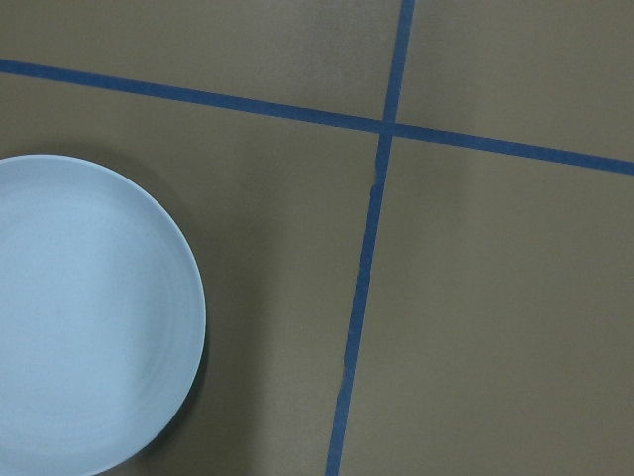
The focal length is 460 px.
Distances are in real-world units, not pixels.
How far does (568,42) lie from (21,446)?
510mm

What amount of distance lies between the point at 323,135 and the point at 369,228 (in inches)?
3.13

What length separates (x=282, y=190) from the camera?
348 millimetres

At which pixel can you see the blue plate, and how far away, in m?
[85, 318], 0.342 m

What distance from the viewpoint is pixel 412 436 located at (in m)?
0.349

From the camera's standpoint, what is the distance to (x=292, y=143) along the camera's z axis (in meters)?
0.349

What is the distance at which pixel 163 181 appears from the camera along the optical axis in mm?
347

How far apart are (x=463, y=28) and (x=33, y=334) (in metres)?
0.399

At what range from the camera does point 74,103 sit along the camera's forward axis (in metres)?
0.345

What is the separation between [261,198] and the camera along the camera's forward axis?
0.348m

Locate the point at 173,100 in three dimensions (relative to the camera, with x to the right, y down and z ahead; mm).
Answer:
(-109, -103, 347)

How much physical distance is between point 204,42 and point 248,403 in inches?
10.85

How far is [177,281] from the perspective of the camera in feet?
1.104

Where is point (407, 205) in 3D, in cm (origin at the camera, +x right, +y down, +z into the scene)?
(6.8, -2.3, 35.0)

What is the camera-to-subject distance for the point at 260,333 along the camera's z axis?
13.70 inches
